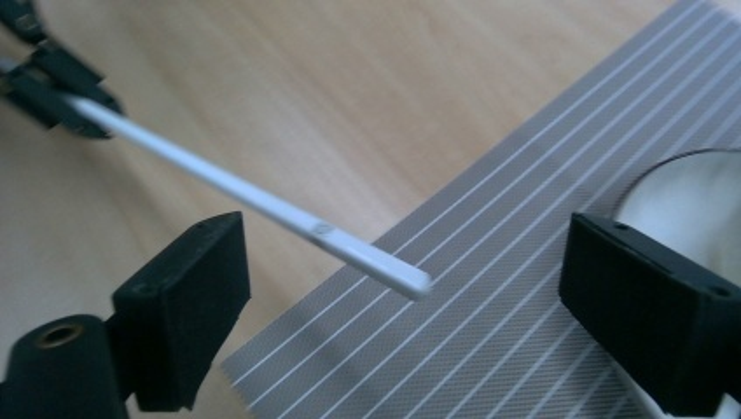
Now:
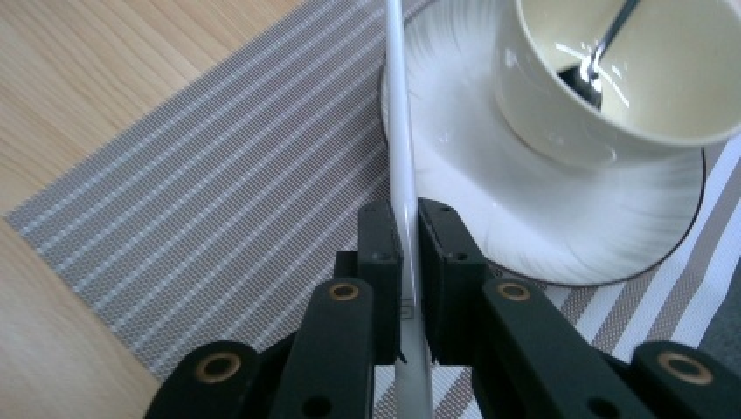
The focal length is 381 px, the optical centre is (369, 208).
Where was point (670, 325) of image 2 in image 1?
out of view
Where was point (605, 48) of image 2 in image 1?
out of view
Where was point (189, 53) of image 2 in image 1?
[385, 197]
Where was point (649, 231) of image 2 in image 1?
out of view
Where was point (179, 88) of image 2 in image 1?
[375, 235]
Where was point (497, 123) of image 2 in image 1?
hidden
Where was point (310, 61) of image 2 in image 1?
[501, 214]
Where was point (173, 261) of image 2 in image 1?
out of view
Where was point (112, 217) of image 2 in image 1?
[314, 376]
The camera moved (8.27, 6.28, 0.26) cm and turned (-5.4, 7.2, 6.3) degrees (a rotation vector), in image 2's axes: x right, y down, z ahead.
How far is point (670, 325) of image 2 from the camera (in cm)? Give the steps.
Match in image 1: out of view, so can't triangulate
Depth: about 20.3 cm
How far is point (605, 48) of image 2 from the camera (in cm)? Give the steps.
Match in image 1: out of view, so can't triangulate
Depth: about 20.6 cm
